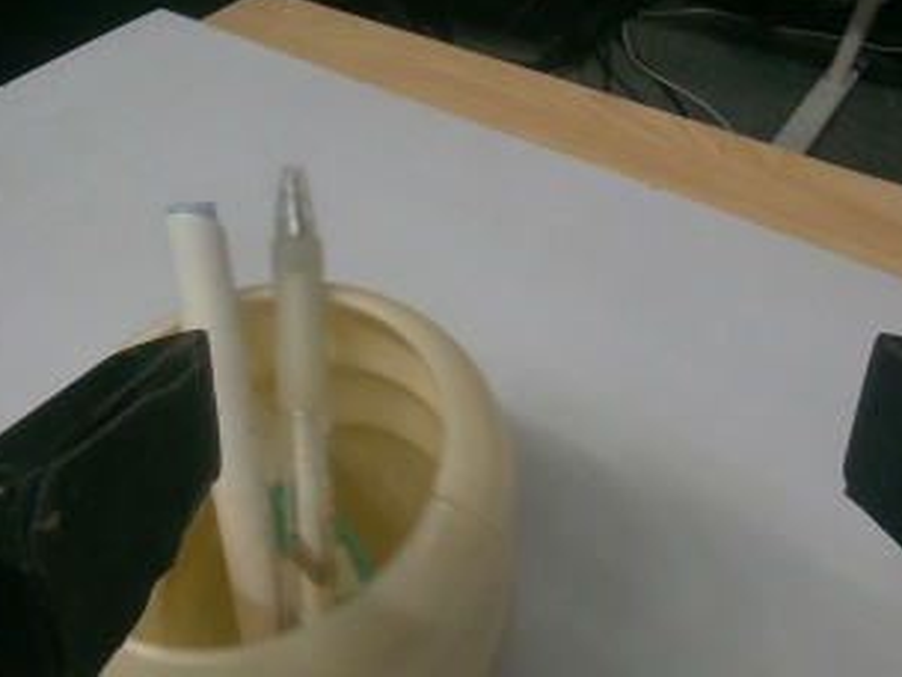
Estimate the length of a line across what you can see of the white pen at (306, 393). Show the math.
True size ~ 1.1 cm
Edge pixels: (277, 395), (327, 393)
Size in the image = sqrt((327 - 277)**2 + (395 - 393)**2) = 50 px
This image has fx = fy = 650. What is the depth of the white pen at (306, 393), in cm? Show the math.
Distance from the camera = focal length * true size / size in the image = 650 * 1.1 / 50 = 14.3 cm
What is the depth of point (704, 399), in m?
0.244
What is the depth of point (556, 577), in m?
0.204
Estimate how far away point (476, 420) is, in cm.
13.2
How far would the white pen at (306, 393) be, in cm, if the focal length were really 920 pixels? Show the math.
Distance from the camera = focal length * true size / size in the image = 920 * 1.1 / 50 = 20.2 cm
